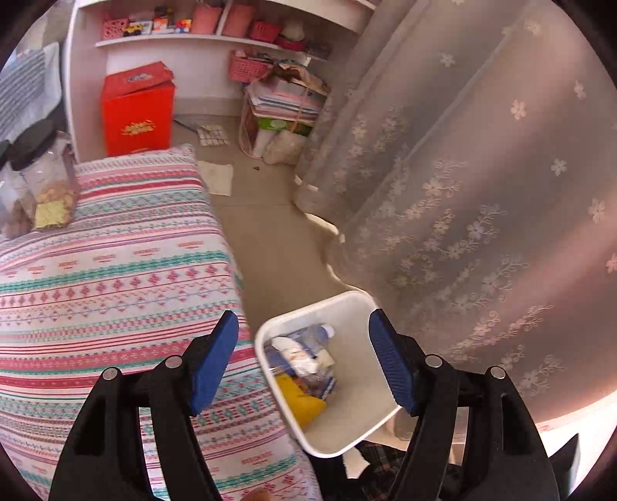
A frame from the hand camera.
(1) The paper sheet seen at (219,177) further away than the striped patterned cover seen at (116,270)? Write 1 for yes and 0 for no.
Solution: 1
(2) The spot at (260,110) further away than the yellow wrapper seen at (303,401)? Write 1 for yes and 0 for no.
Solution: 1
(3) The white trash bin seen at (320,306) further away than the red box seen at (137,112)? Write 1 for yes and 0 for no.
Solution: 0
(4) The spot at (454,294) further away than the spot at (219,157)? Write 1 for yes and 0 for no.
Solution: 0
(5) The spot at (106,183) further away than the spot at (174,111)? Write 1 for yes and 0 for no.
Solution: 0
